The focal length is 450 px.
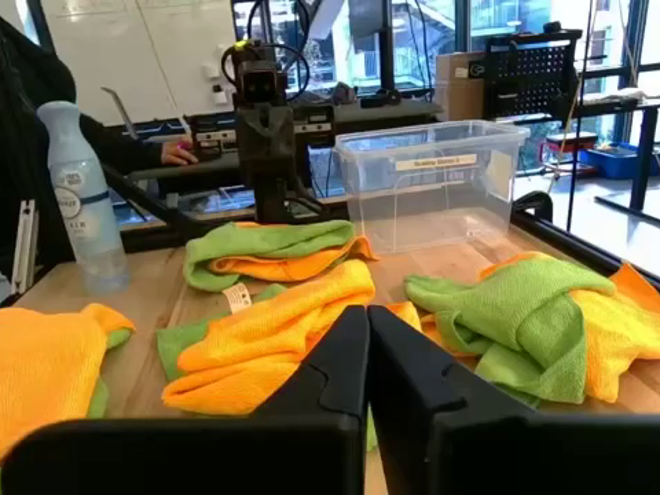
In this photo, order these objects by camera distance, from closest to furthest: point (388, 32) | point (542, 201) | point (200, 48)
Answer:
point (542, 201)
point (388, 32)
point (200, 48)

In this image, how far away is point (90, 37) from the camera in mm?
2944

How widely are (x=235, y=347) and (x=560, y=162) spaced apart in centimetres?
382.1

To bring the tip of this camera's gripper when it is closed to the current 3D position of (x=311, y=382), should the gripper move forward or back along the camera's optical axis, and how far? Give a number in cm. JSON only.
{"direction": "back", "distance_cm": 4.2}

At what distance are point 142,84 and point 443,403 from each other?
11.455ft

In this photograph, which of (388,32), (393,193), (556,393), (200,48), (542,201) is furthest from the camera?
(200,48)

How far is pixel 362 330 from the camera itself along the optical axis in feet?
0.29

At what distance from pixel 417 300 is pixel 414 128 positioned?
0.38 metres

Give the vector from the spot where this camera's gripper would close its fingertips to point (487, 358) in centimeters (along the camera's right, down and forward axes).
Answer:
(11.4, 6.9, 24.4)

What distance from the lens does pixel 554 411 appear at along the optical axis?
32.1cm

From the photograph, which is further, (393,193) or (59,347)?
(393,193)

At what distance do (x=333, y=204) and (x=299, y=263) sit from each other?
266 mm

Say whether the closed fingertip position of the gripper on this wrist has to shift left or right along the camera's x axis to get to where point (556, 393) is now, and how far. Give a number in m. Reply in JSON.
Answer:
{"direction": "right", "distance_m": 0.145}

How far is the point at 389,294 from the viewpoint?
518 mm

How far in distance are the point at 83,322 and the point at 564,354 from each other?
15.49 inches

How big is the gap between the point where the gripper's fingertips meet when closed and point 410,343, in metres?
0.03

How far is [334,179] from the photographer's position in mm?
1127

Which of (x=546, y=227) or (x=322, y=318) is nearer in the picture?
(x=322, y=318)

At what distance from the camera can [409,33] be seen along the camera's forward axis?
3.47 meters

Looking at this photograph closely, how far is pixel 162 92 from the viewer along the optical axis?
3.12 meters

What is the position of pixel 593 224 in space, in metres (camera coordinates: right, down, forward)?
(1.794, -0.154, 3.033)

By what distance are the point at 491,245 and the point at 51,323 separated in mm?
531

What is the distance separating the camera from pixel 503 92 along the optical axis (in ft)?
7.50

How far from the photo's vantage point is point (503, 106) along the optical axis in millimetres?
2311

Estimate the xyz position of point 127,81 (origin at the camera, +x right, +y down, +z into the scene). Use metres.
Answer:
(-1.400, -1.143, 3.066)

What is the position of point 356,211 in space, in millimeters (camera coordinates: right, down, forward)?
(37, -50, 618)
